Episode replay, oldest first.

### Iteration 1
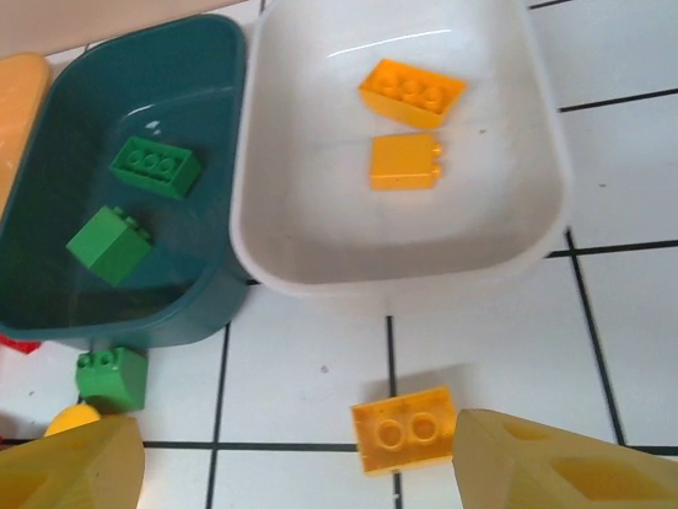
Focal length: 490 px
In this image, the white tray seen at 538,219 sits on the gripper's right.
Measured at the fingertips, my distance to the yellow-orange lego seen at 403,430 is 0.150 m.
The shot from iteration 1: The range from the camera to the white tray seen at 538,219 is 0.228 m.

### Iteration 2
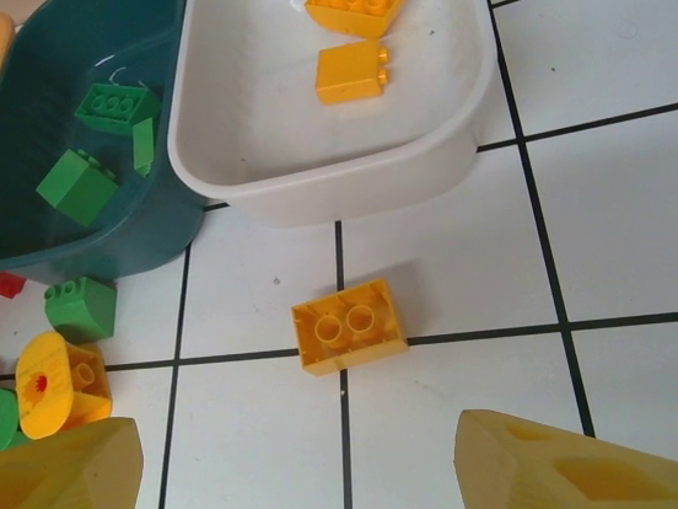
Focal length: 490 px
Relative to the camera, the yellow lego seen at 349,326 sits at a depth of 0.225 m.

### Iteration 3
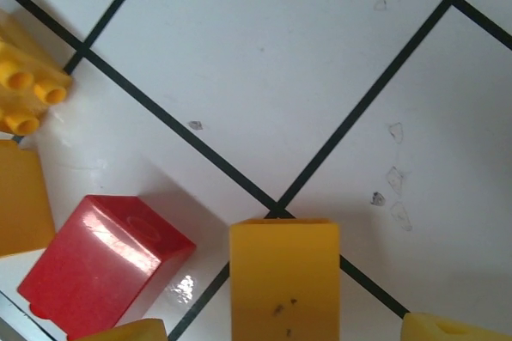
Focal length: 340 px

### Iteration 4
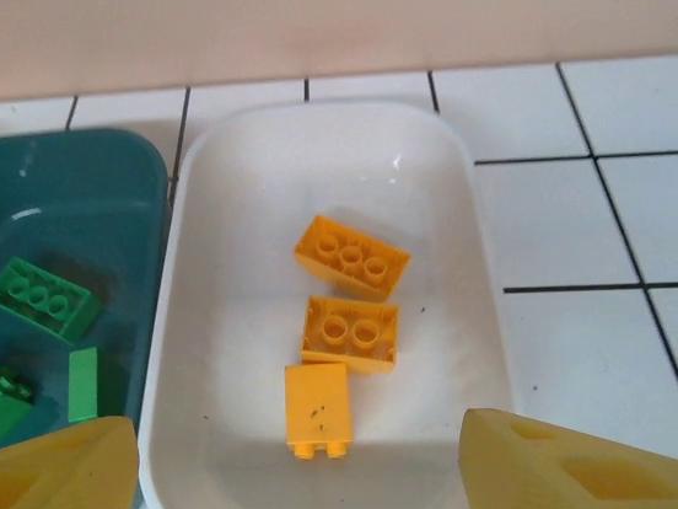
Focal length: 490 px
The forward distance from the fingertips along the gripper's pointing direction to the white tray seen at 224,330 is 0.176 m.

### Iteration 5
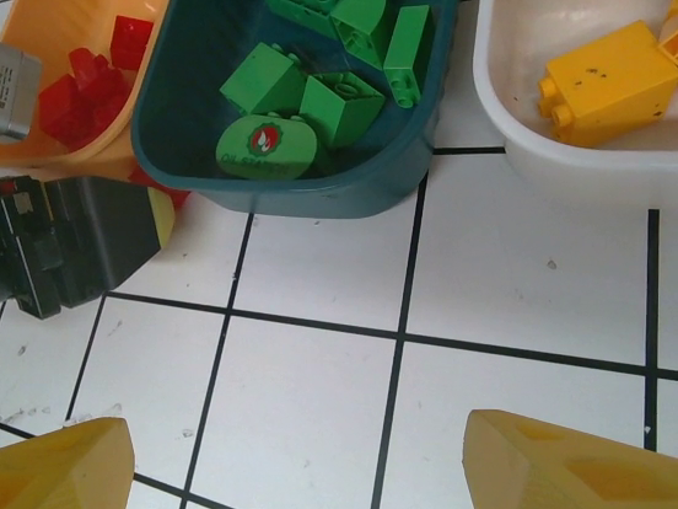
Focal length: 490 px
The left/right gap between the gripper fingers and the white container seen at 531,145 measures 0.086 m right.
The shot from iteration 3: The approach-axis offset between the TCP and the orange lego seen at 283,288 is 0.011 m.
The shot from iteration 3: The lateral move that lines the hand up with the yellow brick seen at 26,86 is 0.088 m left.
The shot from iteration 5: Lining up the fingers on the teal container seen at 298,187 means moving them 0.003 m right and 0.008 m up.
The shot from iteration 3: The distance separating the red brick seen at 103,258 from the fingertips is 0.057 m.
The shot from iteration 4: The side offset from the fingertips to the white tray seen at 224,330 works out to 0.039 m left.
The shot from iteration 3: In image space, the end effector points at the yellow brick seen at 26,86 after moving up.
